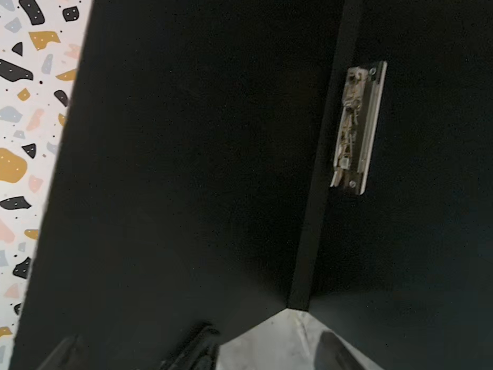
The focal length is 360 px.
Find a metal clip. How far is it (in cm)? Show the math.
Position in the image: (363, 82)
Edges: (345, 189), (366, 68)
Size in the image = √((366 - 345)² + (189 - 68)²) = 123 px
Real size ≈ 9.5 cm
Distance = focal length · real size / size in the image = 360 · 9.5 / 123 = 27.8 cm
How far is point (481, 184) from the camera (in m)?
0.203
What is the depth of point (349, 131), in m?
0.295
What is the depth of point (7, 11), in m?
0.573
